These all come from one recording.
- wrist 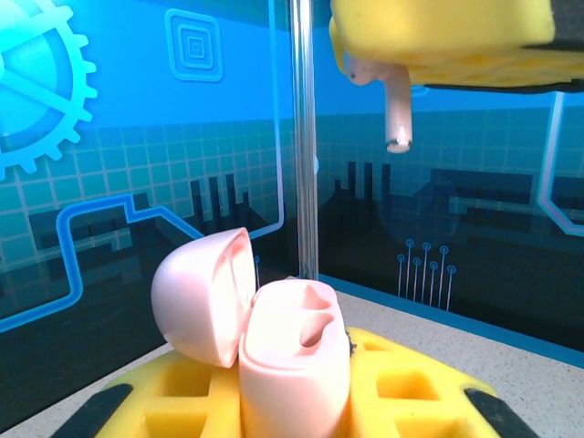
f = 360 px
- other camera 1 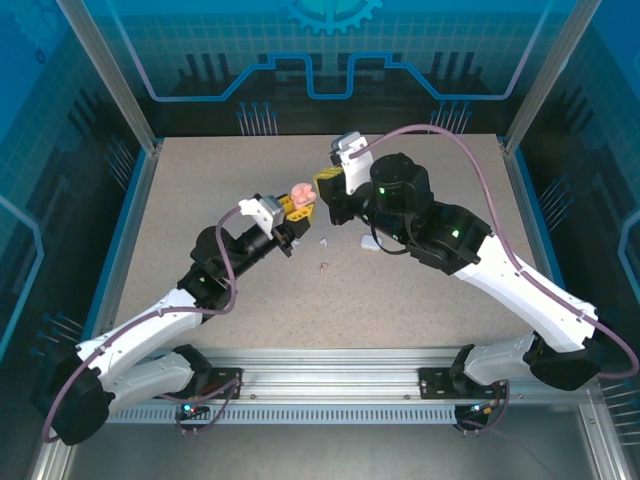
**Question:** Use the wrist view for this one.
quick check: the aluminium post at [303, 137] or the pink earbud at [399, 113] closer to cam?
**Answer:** pink earbud

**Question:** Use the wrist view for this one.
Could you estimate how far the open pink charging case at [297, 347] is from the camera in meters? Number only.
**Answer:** 0.065

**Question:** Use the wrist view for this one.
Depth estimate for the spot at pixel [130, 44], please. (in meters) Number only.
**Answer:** 0.556

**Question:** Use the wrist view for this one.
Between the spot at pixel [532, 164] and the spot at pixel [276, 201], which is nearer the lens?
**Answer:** spot at pixel [532, 164]

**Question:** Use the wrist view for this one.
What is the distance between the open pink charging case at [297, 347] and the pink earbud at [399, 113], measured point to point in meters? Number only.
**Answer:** 0.056

